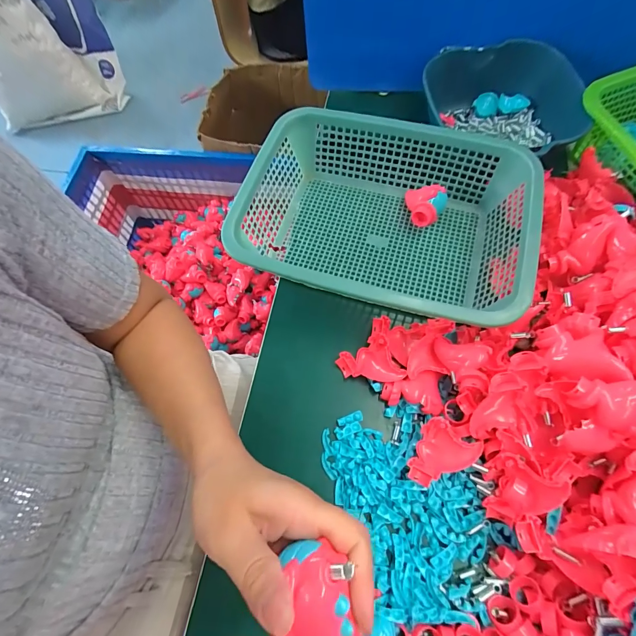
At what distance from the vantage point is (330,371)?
426mm

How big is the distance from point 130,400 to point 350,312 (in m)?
0.273

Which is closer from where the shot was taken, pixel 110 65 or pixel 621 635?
pixel 621 635

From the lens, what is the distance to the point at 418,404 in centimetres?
38.6

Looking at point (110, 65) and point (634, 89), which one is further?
point (110, 65)

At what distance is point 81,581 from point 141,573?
2.41 inches

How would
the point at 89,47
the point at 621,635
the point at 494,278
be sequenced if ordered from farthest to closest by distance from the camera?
1. the point at 89,47
2. the point at 494,278
3. the point at 621,635

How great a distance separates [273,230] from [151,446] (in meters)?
0.310

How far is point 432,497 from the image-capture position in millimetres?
351

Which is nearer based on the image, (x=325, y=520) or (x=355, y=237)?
(x=325, y=520)

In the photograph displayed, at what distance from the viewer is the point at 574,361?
315mm

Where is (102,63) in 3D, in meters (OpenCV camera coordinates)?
(-1.001, -1.181, 1.595)

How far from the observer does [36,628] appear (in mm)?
272

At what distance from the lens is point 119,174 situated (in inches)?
42.15

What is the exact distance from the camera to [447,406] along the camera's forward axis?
15.21 inches

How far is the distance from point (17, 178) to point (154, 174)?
0.980m

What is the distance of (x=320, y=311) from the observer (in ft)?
1.500

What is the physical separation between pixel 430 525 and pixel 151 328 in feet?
1.111

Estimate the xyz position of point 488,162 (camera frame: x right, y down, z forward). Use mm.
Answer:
(229, -209, 461)

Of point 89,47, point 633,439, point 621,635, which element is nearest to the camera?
point 621,635

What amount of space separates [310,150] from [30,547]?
0.526 metres

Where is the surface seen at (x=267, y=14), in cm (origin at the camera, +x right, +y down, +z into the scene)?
(-15.6, -93.3, 105.5)

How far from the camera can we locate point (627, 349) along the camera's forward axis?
315 millimetres
